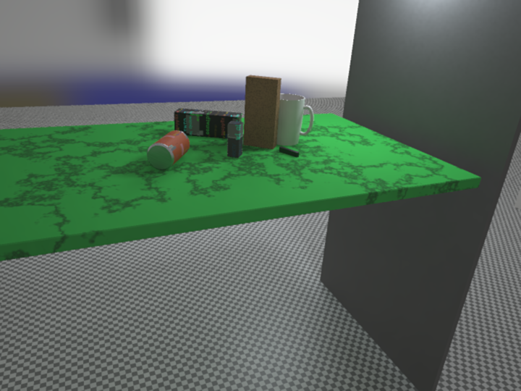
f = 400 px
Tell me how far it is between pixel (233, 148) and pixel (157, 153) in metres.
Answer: 0.21
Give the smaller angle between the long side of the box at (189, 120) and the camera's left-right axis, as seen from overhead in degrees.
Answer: 6
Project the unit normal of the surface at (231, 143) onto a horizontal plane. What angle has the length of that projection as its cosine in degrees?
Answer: 0
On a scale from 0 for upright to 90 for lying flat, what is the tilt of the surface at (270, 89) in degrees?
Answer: 0
